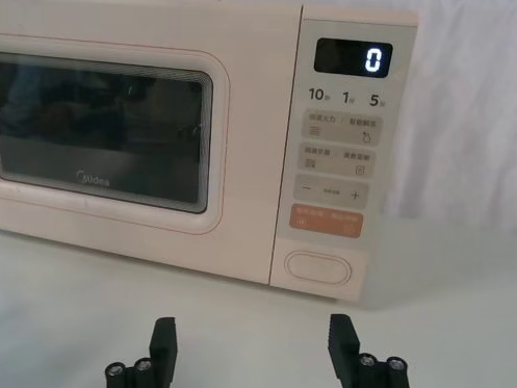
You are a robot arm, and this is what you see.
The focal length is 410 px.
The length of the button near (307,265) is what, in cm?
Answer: ~5.7 cm
